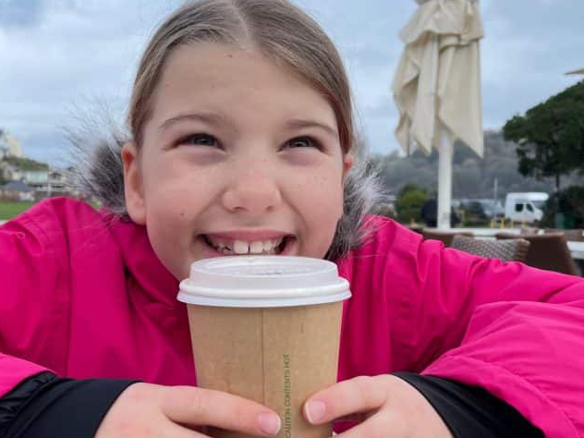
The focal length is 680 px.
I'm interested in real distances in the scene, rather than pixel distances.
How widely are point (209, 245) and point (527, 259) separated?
4.54m

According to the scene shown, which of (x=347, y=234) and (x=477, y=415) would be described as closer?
(x=477, y=415)

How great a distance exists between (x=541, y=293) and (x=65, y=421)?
101 centimetres

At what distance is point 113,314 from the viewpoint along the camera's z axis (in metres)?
1.47

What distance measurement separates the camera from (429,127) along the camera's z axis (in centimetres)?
602

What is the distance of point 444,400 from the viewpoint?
3.08ft

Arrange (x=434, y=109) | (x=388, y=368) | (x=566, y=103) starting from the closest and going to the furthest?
(x=388, y=368) < (x=434, y=109) < (x=566, y=103)

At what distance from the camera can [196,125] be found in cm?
131

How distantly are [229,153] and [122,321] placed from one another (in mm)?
465

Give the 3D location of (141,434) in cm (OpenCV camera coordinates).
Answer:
(-17, 24, 77)

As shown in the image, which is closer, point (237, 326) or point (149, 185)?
point (237, 326)

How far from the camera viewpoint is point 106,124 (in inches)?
70.1

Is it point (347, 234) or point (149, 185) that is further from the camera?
point (347, 234)

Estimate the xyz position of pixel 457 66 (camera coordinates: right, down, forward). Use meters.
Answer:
(1.47, -1.36, 6.13)

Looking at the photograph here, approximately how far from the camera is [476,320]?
1.34m

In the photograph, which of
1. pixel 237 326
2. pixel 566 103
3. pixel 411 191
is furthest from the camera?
pixel 566 103

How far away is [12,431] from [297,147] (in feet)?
2.59

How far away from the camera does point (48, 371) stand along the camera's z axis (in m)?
0.90

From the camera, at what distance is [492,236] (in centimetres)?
824

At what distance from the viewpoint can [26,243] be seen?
1479 mm

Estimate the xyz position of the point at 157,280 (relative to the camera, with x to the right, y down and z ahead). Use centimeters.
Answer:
(-30, 14, 149)

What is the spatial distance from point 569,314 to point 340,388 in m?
0.53

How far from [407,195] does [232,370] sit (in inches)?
1228
